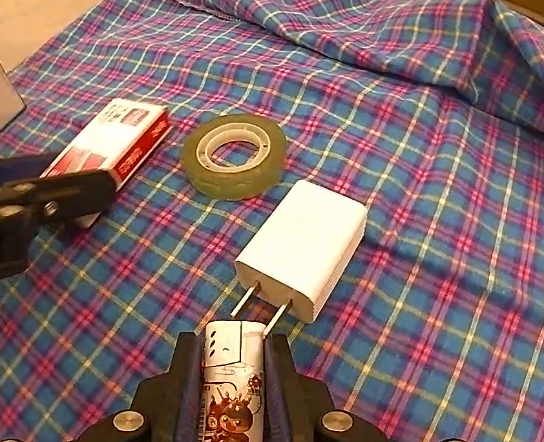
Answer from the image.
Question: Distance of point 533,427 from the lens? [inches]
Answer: 4.1 in

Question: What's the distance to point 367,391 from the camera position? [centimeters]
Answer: 11.9 cm

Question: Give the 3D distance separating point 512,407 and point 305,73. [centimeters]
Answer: 18.6 cm

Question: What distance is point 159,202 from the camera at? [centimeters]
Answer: 17.4 cm

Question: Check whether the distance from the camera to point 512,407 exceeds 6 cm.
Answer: yes

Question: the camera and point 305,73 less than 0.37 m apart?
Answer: yes

